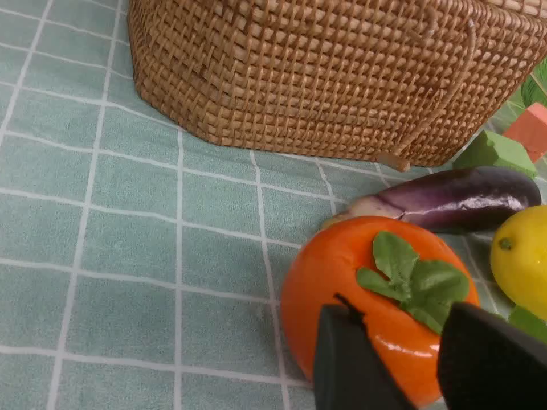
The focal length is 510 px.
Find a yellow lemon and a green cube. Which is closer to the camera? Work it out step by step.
Yellow lemon: pixel (527, 241), depth ≈ 28.1 cm
Green cube: pixel (494, 150), depth ≈ 36.1 cm
Depths: 28.1 < 36.1
Answer: yellow lemon
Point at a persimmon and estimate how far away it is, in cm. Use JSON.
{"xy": [339, 251], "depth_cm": 20.7}
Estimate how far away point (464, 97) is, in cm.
33.8
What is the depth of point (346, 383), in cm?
8.0
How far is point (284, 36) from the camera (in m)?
0.280
